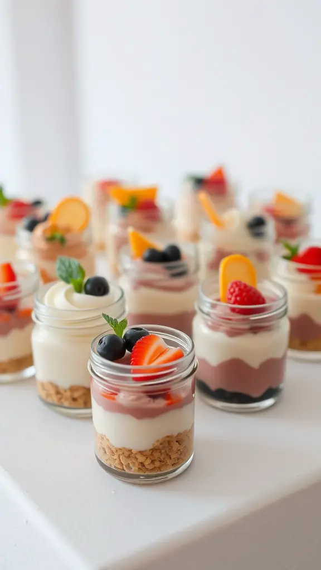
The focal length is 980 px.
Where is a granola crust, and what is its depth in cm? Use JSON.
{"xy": [147, 457], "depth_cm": 57.9}
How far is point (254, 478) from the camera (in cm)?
58.6
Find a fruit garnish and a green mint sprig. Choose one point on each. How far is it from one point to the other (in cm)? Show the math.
Fruit garnish: at (132, 193), depth ~ 86.7 cm
Green mint sprig: at (71, 272), depth ~ 67.9 cm
Offset across the image ~ 8.1 cm
Depth offset = 86.7 - 67.9 = 18.8 cm
Straight-line distance = sqrt(offset across the image**2 + depth offset**2) = sqrt(8.1**2 + 18.8**2) = 20.5 cm
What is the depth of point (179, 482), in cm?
58.6
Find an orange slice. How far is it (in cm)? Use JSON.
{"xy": [235, 273], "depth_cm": 66.9}
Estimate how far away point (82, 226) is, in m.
0.810
